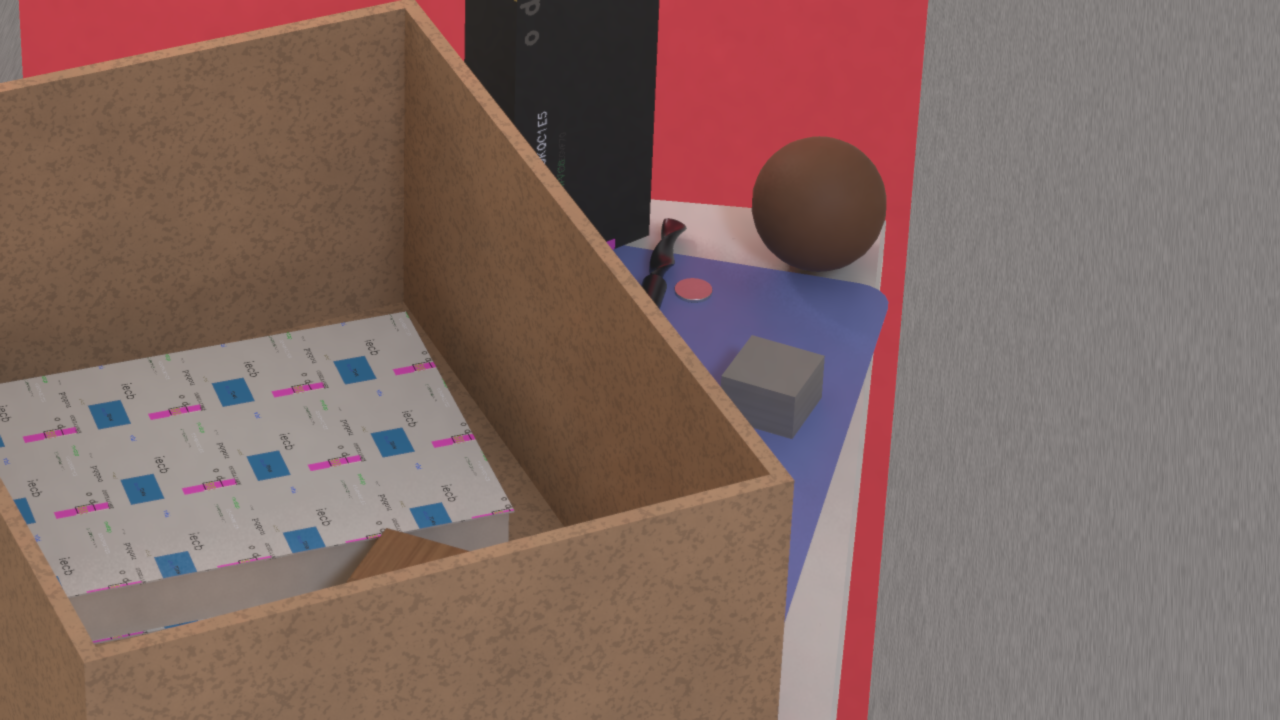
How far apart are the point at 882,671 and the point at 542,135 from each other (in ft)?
3.089

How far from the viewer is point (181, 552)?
1969 millimetres

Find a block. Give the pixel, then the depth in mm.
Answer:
[774, 385], 2098 mm

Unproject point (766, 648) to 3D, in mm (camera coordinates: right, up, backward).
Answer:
(52, -119, -1847)

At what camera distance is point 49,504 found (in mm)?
1993

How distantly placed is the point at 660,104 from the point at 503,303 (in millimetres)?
594

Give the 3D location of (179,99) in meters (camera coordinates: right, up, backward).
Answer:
(-0.211, 0.120, -2.057)

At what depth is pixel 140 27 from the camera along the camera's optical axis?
263.1 cm

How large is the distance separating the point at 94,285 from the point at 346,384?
0.425ft

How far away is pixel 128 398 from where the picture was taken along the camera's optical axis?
2.059 m

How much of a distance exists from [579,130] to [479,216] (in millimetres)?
133

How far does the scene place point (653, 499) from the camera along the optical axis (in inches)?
75.95

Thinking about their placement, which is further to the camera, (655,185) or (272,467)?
(655,185)

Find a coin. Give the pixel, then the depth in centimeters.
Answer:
[693, 290], 219.9 centimeters

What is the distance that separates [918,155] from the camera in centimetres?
353.2

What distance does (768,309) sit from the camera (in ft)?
7.189

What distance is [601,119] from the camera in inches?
85.62

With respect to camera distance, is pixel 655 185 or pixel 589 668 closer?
pixel 589 668

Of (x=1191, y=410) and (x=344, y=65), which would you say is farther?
(x=1191, y=410)
